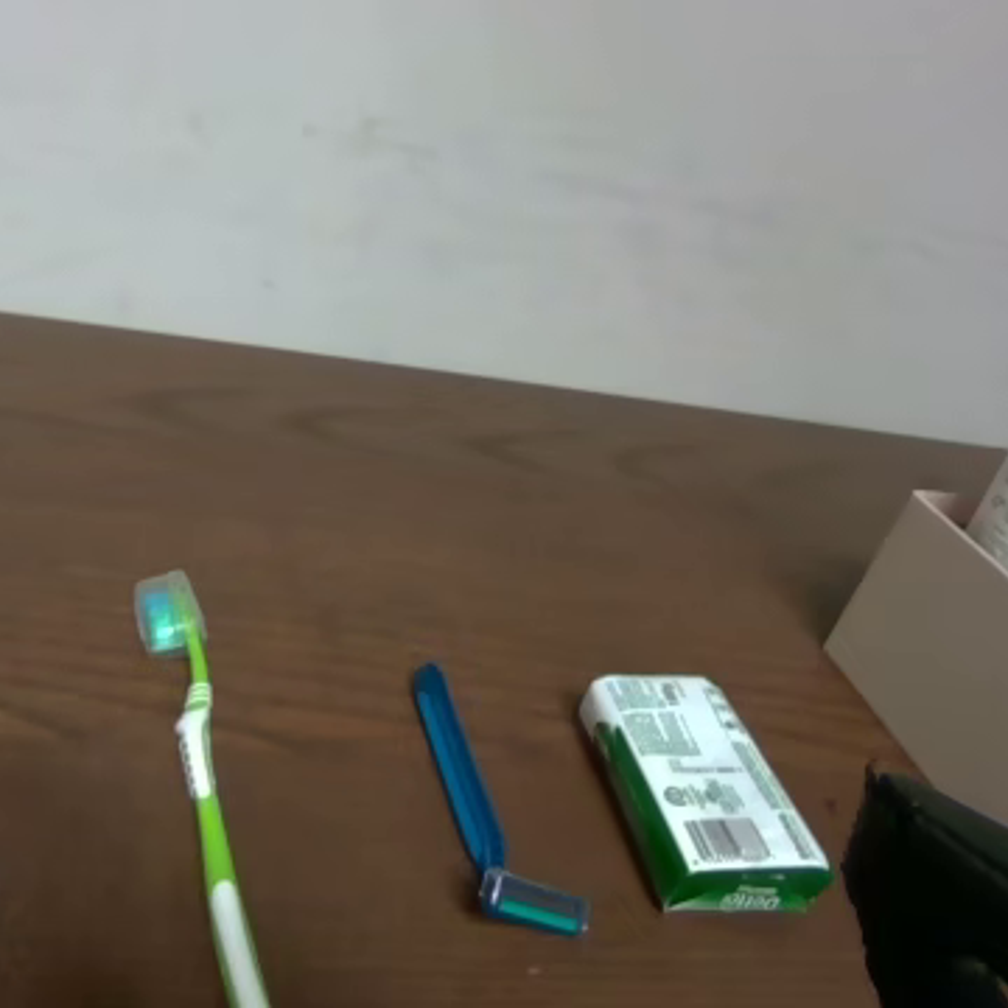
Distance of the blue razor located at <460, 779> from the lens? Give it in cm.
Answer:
31.5 centimetres.
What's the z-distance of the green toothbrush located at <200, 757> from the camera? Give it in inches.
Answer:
Depth: 11.7 inches.
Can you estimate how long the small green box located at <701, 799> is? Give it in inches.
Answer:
I'd put the small green box located at <701, 799> at 3.4 inches.
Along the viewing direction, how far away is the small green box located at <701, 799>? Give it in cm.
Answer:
30.1 centimetres from the camera.
